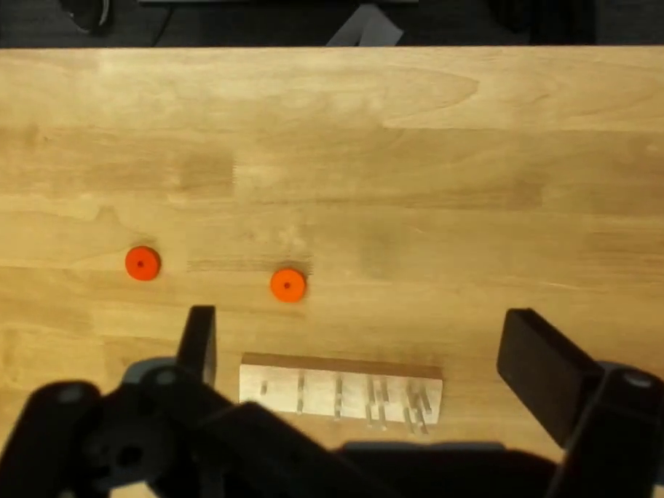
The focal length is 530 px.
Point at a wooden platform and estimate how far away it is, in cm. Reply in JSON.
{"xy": [320, 390], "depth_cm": 58.0}
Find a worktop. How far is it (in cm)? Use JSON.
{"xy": [408, 159], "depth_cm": 51.4}
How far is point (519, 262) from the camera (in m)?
0.53
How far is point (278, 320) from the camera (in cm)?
57.5
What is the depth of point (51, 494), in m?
0.08
